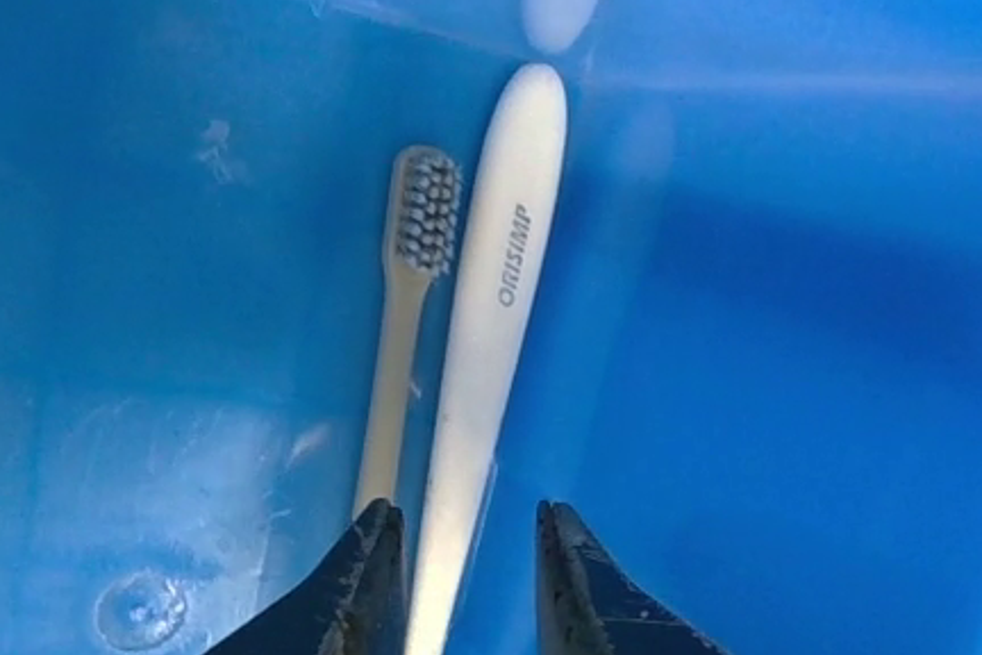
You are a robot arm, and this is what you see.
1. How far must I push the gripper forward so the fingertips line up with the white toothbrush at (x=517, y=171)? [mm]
~58 mm.
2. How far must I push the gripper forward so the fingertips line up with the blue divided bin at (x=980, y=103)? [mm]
~7 mm.
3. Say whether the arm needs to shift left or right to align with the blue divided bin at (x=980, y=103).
Right.
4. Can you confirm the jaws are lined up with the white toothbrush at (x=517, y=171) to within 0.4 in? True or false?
False.
